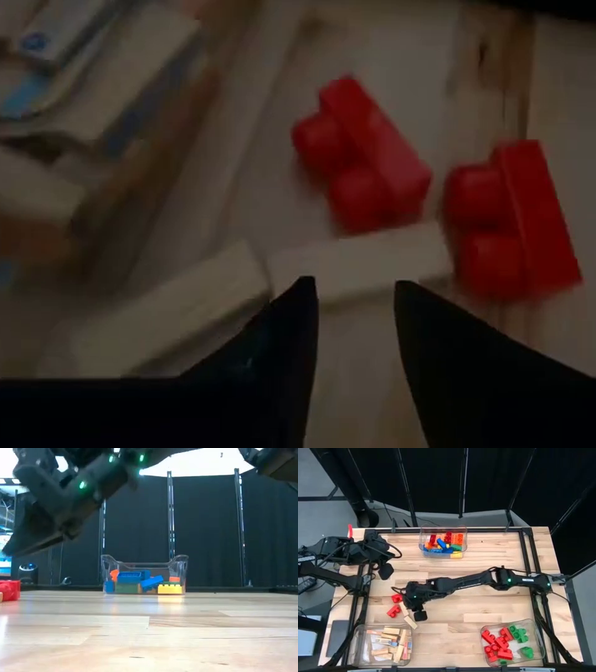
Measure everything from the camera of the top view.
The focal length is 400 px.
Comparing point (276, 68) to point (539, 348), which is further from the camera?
point (276, 68)

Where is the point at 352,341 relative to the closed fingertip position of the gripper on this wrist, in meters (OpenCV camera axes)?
(0.006, 0.029, 0.057)

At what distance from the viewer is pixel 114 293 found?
181 mm

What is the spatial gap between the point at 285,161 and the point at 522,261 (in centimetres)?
11.8

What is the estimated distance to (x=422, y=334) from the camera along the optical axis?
0.084m

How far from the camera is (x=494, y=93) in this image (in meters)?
0.220

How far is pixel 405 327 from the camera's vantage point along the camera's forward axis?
0.312ft

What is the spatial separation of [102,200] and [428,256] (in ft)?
0.464

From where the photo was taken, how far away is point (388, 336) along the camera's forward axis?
0.166 metres

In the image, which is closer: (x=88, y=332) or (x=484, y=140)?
(x=88, y=332)

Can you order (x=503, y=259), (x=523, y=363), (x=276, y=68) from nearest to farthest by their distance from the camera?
(x=523, y=363) → (x=503, y=259) → (x=276, y=68)

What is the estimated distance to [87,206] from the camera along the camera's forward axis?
164 millimetres

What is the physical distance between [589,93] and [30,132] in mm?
277

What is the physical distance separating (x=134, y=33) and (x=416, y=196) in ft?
0.471

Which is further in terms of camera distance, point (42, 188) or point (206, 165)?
point (206, 165)

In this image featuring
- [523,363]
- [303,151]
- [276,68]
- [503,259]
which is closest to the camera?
[523,363]

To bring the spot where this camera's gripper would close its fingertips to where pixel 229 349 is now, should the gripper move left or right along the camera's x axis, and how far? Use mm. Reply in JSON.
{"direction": "left", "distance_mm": 28}

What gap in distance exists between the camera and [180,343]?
0.543ft

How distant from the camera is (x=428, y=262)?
17.5 cm

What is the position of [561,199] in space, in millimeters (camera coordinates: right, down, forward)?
(129, -12, 189)

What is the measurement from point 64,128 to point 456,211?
0.163 m

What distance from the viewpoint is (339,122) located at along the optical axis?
18.0 centimetres

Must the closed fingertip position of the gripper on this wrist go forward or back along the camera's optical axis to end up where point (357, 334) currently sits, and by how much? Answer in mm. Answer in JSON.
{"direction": "forward", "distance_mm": 58}

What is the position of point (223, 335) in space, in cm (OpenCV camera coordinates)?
(-3.1, 4.7, 17.2)

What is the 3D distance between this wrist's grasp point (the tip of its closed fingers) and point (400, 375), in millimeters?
69

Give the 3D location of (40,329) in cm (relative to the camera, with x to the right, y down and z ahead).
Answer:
(-10.8, 4.5, 17.4)

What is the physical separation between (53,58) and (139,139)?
5.7 centimetres
